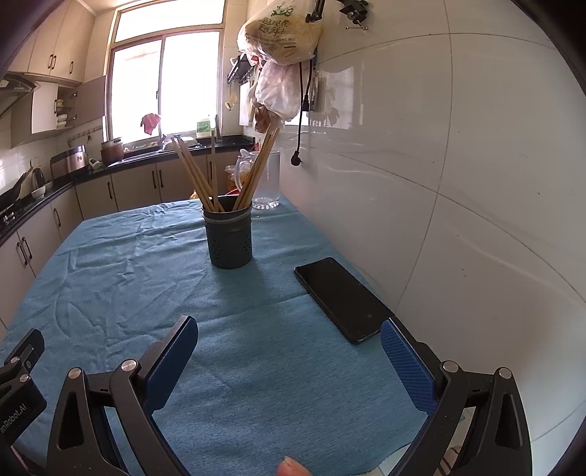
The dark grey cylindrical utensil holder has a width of 70 millimeters.
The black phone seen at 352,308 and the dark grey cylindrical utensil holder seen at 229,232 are 207 millimeters apart.
